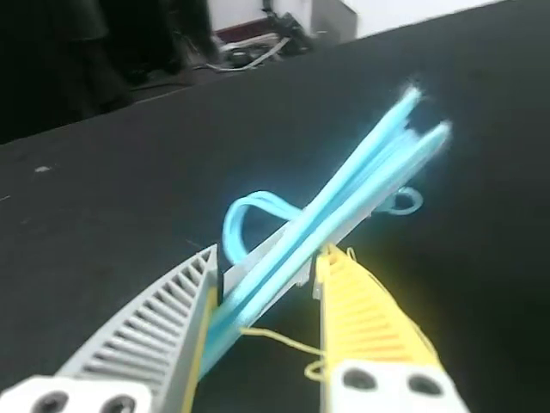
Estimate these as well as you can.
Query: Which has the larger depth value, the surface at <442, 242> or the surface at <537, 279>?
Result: the surface at <442, 242>
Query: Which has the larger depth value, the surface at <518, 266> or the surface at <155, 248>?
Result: the surface at <155, 248>
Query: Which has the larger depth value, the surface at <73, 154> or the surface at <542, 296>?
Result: the surface at <73, 154>
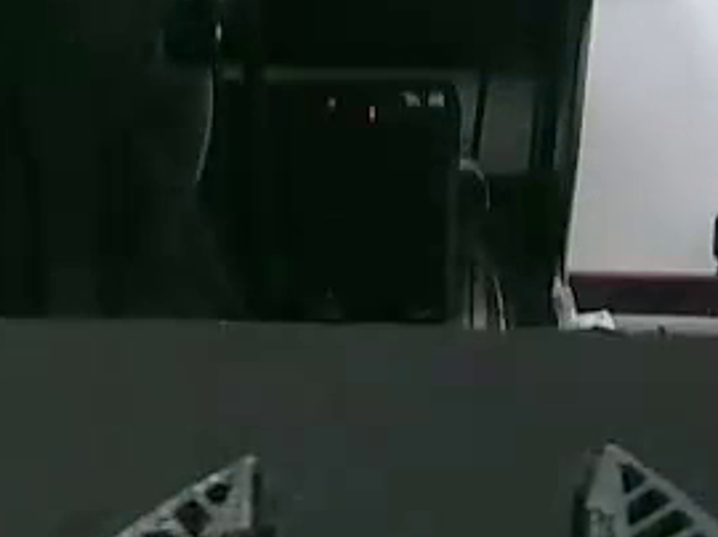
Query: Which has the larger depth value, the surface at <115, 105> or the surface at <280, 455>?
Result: the surface at <115, 105>
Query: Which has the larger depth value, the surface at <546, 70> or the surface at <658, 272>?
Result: the surface at <658, 272>
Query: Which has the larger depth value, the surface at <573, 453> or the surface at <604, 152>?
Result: the surface at <604, 152>
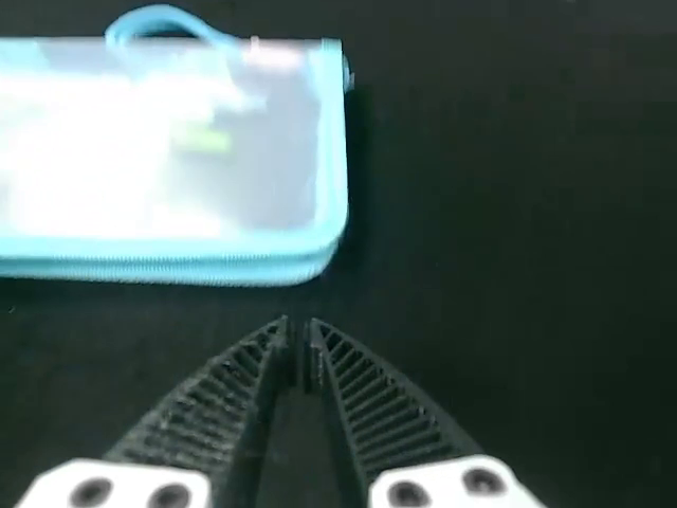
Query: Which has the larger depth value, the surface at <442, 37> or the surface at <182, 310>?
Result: the surface at <442, 37>
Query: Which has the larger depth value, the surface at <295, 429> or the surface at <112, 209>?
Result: the surface at <112, 209>
